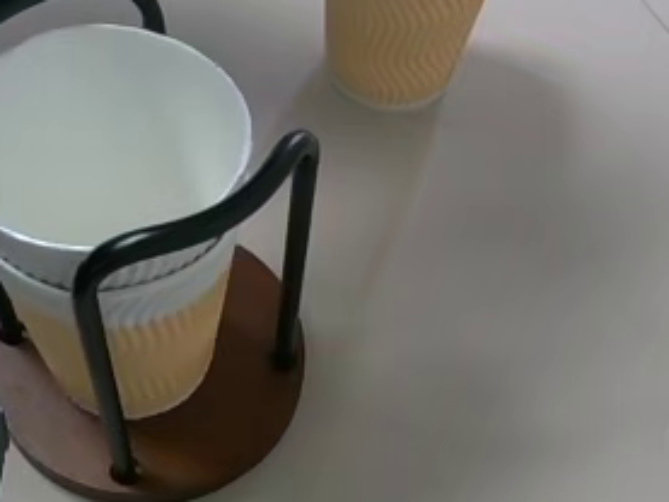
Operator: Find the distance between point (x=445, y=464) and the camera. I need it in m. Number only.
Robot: 0.313
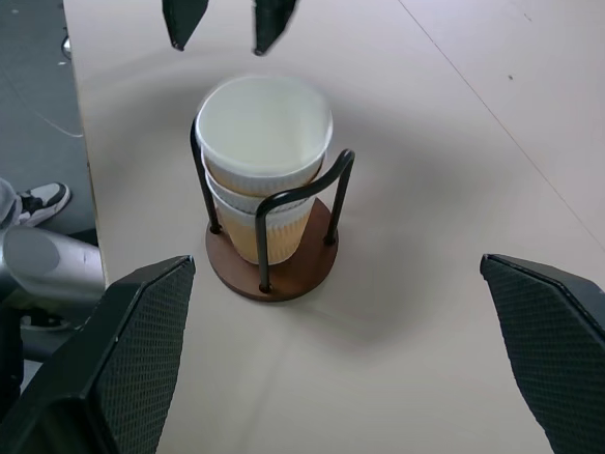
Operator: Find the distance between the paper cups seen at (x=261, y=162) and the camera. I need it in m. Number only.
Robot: 0.197
